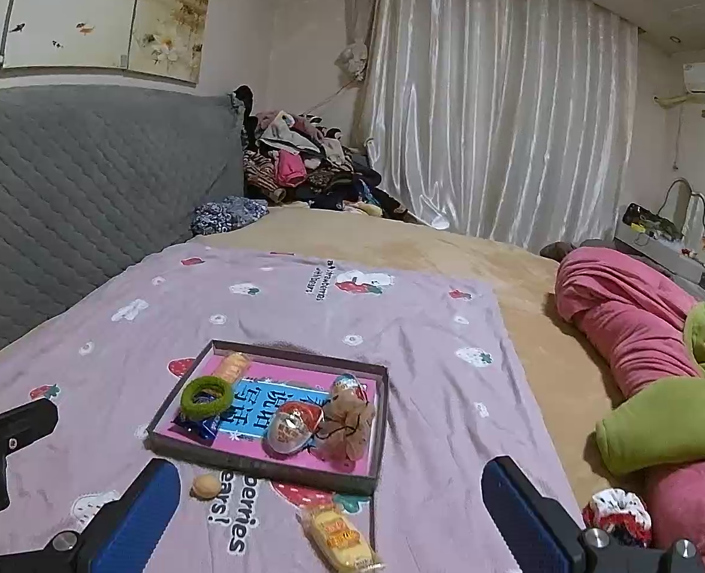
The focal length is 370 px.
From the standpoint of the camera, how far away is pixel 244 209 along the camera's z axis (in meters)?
1.477

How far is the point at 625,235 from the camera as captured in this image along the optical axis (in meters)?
2.380

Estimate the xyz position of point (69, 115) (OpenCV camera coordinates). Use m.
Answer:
(-0.730, -0.507, 0.691)

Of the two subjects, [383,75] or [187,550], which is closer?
[187,550]

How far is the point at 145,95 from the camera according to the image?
1100 millimetres

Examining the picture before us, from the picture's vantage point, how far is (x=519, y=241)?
2.678m

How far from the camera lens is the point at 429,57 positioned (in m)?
2.232

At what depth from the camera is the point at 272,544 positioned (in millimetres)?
297

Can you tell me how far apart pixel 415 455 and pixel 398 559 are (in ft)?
0.531

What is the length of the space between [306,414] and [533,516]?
0.393 meters

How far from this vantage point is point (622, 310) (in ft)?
2.284

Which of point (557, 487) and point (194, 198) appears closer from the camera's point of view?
point (557, 487)

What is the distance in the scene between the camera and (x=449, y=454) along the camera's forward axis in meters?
0.448

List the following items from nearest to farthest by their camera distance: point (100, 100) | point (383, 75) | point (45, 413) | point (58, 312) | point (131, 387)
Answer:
point (45, 413)
point (131, 387)
point (58, 312)
point (100, 100)
point (383, 75)

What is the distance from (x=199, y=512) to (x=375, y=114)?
264.0 cm

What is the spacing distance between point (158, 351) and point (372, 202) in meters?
1.879

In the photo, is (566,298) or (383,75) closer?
(566,298)

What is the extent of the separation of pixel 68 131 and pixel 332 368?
917 millimetres

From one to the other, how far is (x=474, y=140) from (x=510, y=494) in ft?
8.956

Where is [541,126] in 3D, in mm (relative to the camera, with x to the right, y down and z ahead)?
(1416, -1274, 2341)

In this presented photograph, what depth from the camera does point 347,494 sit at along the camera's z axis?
38.1 centimetres

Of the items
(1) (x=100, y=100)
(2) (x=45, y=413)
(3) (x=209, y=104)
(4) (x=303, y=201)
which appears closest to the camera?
(2) (x=45, y=413)

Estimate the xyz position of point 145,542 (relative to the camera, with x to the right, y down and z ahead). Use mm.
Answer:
(-55, 64, 67)
